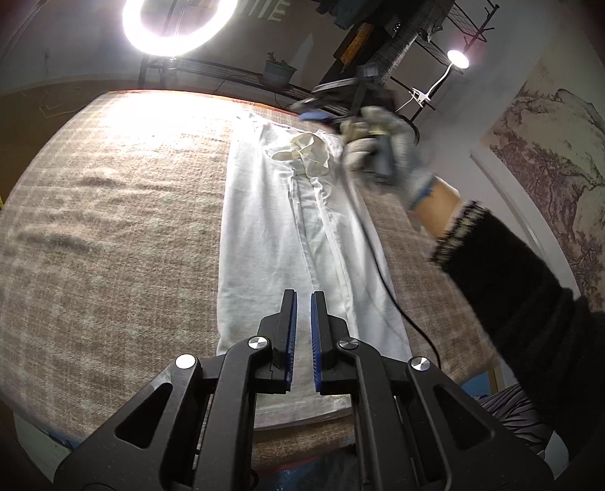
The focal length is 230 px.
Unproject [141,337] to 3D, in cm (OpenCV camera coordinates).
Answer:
(-13.3, 8.1, 14.7)

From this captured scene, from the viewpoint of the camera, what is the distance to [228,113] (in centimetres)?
40.0

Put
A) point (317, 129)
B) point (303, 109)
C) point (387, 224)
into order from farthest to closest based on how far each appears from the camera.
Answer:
point (317, 129) → point (387, 224) → point (303, 109)

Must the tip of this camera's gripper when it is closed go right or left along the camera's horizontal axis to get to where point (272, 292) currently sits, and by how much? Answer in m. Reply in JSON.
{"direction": "left", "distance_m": 0.029}

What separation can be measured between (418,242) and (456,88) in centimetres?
156.3

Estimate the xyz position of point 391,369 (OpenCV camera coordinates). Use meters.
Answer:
(0.030, 0.045, 0.068)

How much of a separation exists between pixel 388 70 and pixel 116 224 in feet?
3.192

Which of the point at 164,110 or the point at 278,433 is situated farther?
the point at 164,110

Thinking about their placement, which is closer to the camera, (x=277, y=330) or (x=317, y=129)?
(x=277, y=330)

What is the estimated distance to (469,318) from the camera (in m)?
0.340

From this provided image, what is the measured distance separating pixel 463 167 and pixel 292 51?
1.233 meters

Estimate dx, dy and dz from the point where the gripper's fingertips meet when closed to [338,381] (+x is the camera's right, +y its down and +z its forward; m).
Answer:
(0.012, 0.012, -0.065)

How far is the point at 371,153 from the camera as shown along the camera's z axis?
272 mm

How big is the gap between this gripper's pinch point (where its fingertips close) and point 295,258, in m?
0.124

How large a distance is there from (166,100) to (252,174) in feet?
0.981

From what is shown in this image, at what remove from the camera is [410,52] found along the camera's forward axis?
1027mm

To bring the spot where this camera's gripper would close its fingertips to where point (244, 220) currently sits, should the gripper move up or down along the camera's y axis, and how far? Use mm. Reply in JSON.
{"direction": "up", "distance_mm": 56}

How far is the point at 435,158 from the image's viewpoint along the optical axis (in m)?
1.349

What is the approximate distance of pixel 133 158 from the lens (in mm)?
246

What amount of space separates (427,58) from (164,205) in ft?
5.703

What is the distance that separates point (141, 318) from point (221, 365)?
5.57 inches

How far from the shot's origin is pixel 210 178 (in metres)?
0.280

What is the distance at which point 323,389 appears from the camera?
67mm

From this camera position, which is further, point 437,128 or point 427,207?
point 437,128

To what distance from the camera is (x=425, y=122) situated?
1425 mm

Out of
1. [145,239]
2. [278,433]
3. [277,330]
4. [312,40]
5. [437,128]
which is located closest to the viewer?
[277,330]

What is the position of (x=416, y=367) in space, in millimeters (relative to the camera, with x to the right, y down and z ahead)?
(38, 42, 62)
